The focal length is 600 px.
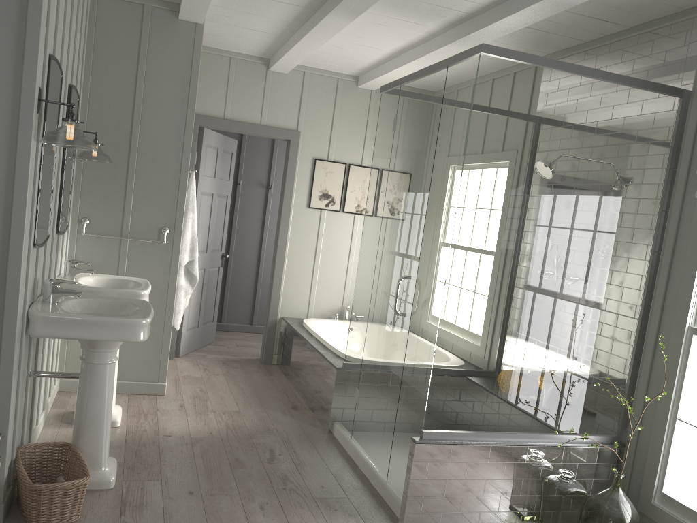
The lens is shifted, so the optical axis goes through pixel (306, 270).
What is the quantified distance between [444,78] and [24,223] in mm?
2132

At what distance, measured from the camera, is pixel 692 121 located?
3.04m

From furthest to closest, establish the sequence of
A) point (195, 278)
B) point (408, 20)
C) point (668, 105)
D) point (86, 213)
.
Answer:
point (195, 278)
point (86, 213)
point (408, 20)
point (668, 105)

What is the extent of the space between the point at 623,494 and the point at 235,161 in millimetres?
4971

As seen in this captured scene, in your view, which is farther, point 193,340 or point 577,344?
point 193,340

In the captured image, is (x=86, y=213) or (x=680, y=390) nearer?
(x=680, y=390)

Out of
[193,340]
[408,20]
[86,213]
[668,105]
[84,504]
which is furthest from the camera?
[193,340]

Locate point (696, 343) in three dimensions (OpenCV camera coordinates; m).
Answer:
(1.90, 0.35, 2.93)

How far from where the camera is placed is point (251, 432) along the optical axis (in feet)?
13.0

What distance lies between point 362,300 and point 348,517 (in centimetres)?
138

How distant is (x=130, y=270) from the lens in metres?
4.30

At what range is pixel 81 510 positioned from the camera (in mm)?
2771

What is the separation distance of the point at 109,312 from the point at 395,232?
1.65 metres

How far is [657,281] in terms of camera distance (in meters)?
3.16

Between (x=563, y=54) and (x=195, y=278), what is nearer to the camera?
(x=563, y=54)

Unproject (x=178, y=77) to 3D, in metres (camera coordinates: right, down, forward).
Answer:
(-0.89, -1.35, 4.22)

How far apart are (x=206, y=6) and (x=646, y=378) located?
3.35 m

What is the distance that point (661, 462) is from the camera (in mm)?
3033

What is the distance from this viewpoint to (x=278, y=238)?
5584 millimetres

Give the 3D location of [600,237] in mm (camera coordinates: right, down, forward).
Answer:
(1510, -173, 3094)

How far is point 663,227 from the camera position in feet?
10.4

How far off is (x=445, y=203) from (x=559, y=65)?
85 centimetres

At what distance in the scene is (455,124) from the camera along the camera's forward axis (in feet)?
9.66
